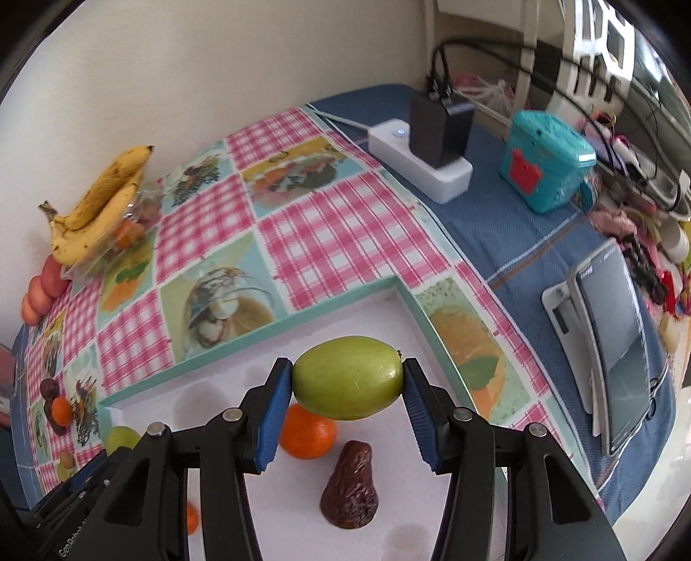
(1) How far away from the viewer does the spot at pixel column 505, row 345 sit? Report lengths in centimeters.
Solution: 16.4
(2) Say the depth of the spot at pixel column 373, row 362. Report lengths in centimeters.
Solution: 10.5
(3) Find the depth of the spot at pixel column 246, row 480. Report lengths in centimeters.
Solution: 14.5
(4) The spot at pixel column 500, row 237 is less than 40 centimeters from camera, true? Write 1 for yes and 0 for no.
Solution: 1
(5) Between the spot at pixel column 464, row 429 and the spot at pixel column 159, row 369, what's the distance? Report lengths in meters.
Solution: 0.243
